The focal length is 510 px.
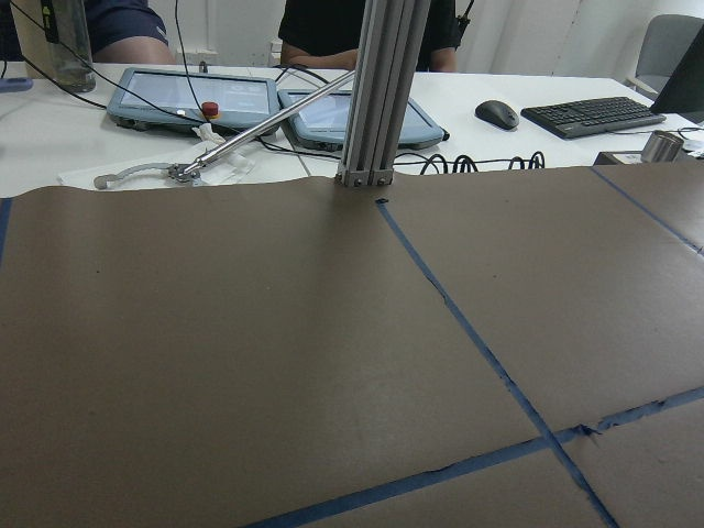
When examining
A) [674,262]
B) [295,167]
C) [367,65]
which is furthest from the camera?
[295,167]

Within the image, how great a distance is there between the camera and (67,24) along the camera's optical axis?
89.4 centimetres

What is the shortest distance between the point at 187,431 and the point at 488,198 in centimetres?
49.1

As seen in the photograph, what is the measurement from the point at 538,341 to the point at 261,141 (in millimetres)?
624

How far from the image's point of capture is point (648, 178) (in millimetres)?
823

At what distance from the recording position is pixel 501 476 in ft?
1.216

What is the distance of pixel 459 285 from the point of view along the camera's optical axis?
0.534 m

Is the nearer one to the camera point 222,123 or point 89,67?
point 222,123

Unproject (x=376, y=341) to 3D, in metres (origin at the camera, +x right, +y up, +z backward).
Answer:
(0.021, -0.066, -0.454)

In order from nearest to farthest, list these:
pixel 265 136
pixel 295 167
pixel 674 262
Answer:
1. pixel 674 262
2. pixel 295 167
3. pixel 265 136

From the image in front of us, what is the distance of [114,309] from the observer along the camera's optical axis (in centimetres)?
43.5

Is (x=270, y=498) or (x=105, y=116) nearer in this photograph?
(x=270, y=498)

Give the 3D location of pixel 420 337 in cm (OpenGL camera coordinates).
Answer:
(6.2, -6.4, -46.7)

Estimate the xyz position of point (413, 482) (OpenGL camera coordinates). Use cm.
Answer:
(4.2, -15.0, -35.7)

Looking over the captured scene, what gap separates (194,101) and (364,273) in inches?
23.77

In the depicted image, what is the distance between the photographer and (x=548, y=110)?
4.092 feet

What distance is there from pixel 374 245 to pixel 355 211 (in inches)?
2.60

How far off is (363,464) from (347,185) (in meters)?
0.367

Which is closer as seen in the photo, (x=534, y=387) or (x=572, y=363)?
(x=534, y=387)

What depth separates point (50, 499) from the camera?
311mm

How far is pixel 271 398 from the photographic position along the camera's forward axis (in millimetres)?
391

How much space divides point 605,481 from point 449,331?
0.171 metres

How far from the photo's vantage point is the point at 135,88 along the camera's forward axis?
0.947 metres
